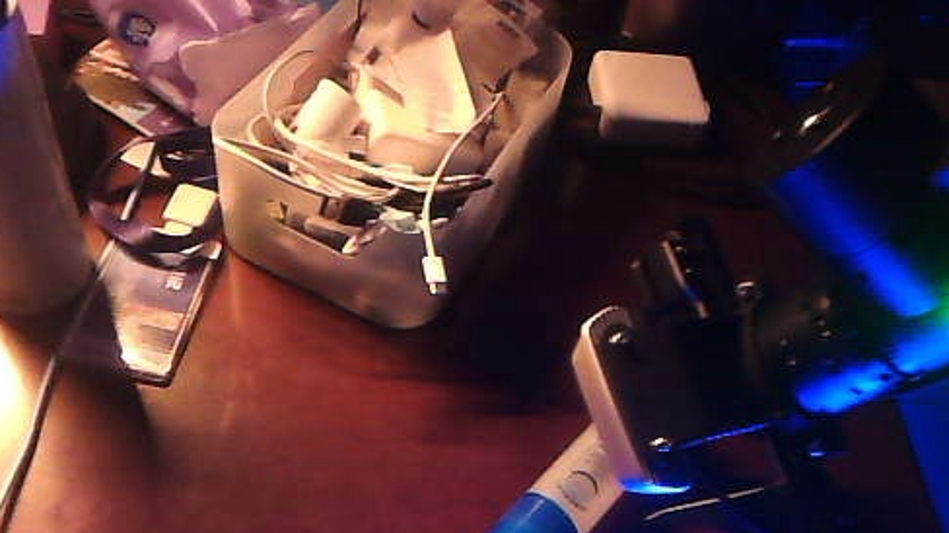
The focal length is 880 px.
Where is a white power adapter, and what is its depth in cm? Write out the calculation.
Pixel: (644, 92)
Edges: (592, 96), (707, 102)
Size in the image = √((707 − 592)² + (102 − 96)²) = 115 px
Real size ≈ 8.7 cm
Distance = focal length × real size ÷ size in the image = 880 × 8.7 ÷ 115 = 66.6 cm
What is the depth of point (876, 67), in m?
0.304
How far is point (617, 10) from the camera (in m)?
0.718
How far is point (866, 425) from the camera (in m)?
0.548
